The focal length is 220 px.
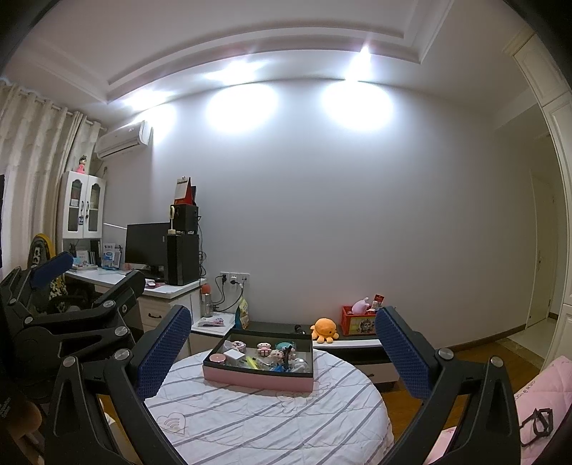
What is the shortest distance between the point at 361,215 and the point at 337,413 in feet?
4.780

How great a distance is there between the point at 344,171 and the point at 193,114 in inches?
59.56

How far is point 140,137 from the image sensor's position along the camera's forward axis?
5.495 feet

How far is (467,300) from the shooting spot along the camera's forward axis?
1485 millimetres

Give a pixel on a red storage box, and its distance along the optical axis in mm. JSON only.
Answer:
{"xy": [359, 320], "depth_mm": 1402}

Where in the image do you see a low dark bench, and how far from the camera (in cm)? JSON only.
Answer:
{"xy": [343, 338], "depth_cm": 136.0}

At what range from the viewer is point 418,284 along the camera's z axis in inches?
61.09

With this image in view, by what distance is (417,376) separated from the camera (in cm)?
6.8

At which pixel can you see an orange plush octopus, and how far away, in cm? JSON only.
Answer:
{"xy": [324, 329], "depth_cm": 134.5}

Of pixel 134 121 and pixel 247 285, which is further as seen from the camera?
pixel 134 121

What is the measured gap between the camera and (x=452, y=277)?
1.510m

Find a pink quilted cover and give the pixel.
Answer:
[536, 397]

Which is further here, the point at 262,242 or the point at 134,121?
the point at 134,121

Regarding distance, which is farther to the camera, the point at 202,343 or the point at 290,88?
the point at 290,88

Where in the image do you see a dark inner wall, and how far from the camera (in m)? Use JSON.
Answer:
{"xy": [271, 338], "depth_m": 0.686}

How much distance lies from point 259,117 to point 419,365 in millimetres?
1987

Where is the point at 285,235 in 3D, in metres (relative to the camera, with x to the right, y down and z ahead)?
(0.031, -0.074, 1.661)

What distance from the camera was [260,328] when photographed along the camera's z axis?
1.539 m

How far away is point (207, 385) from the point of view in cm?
44.7

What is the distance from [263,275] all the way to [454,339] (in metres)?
1.944

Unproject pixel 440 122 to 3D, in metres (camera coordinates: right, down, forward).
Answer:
(1.551, -1.198, 1.477)

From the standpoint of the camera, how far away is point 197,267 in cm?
163.9
